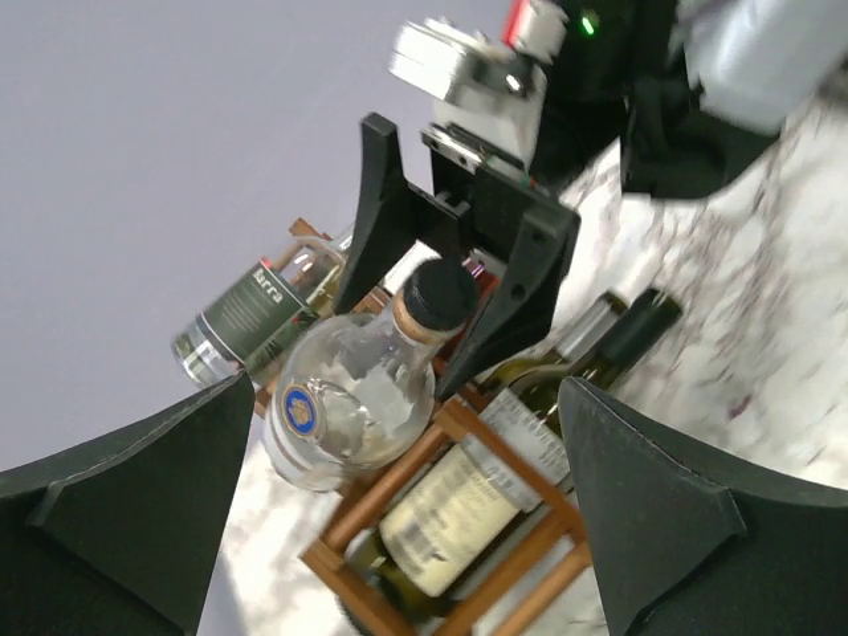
Operator: Relative to the gripper's fingertips, which is closer, the wine bottle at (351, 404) or the white label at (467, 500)?
Robot: wine bottle
Operator: If the gripper stays put, does the wine rack at (366, 497) need to shift left to align with it?
Robot: no
